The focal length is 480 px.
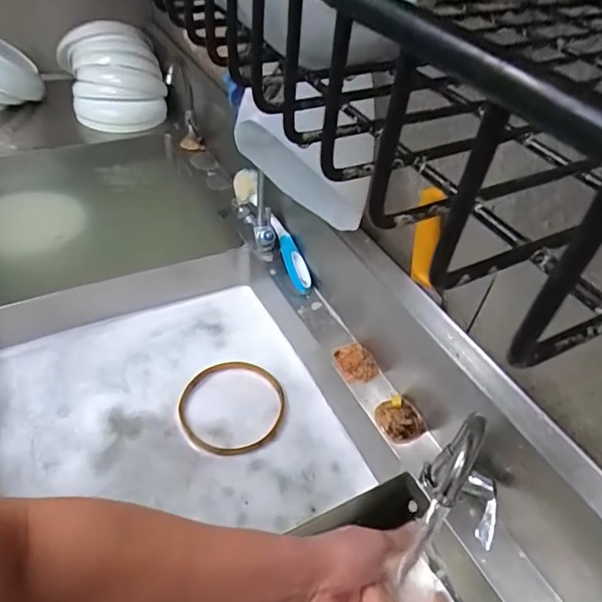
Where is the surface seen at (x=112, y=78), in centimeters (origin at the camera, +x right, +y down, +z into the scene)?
(-50.9, -60.2, 129.5)

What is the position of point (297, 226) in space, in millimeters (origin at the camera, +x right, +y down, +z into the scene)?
(-7, -143, 911)

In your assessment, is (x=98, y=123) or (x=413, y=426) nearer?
(x=413, y=426)

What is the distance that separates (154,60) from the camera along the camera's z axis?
55.19 inches

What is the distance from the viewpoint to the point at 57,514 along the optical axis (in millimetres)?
334

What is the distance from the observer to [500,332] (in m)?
0.567

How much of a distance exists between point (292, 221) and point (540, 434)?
0.565 meters

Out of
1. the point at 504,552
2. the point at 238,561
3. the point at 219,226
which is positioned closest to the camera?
the point at 238,561

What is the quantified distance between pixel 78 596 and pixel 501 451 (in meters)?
0.458

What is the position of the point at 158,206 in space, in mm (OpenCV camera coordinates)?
(-370, -245, 1242)

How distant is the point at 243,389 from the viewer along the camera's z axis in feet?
2.640

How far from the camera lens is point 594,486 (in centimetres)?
45.9

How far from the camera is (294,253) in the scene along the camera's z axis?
0.877 m

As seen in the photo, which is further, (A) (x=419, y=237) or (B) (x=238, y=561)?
(A) (x=419, y=237)

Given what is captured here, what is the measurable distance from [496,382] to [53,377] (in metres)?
0.687

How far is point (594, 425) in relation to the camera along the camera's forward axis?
0.472 metres

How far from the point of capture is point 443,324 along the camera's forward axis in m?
0.596

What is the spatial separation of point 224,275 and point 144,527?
644 millimetres

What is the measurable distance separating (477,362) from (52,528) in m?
0.457

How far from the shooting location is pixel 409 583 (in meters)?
0.459

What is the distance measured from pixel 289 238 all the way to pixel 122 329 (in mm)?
356

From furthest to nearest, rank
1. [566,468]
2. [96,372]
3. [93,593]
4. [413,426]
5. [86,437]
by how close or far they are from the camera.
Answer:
[96,372]
[86,437]
[413,426]
[566,468]
[93,593]

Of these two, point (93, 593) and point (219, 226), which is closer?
point (93, 593)
